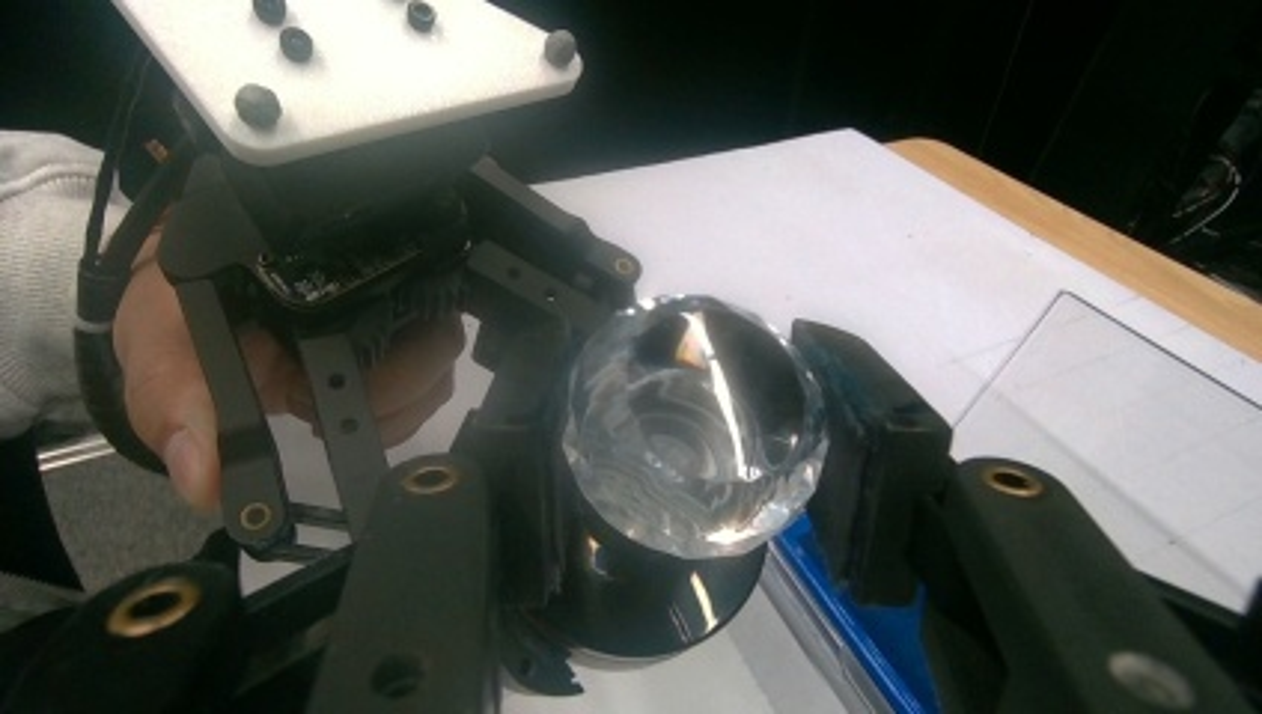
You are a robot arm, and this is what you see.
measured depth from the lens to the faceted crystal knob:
7.9 cm
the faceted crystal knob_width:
3.5 cm
